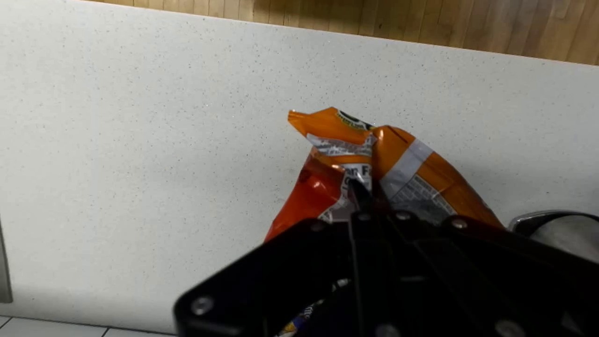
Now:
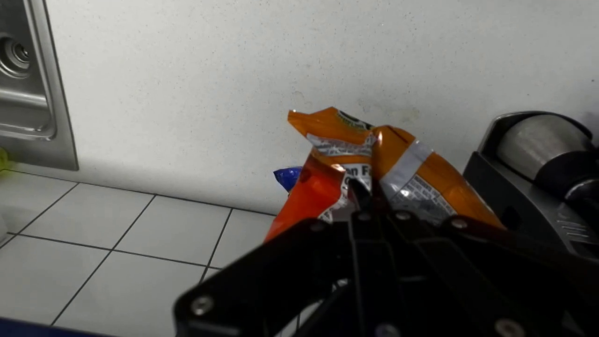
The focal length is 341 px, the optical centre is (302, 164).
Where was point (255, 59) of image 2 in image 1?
[229, 165]
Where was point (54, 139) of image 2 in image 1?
out of view
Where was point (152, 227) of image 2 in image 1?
out of view
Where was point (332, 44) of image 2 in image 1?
hidden
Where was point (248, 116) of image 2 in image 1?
[223, 229]
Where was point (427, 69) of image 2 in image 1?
hidden
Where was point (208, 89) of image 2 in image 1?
[174, 200]
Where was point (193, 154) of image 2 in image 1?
[156, 276]
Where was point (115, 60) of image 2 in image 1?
[61, 173]
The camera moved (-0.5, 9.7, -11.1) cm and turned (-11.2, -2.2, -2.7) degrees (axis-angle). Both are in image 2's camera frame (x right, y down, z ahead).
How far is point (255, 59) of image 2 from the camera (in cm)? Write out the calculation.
Same point in image 1: (229, 165)
Lens distortion: small
With the camera's turn undone = (229, 165) rotated by (11.2, 2.2, 2.7) degrees = (243, 95)
Parallax in y = 95 - 59 = 36 px
Pixels from centre = 95 - 164 = -69 px
Depth = (focal length × move down - pixels from centre × move ahead) / parallax = (341 × 9.7 - (-69) × (-11.1)) / 36 = (3307.7 - 765.9) / 36 = 2541.8 / 36 = 70.6 cm
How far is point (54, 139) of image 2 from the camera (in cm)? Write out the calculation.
Same point in image 1: out of view, so can't triangulate
Depth by eye ≈ 83.2 cm
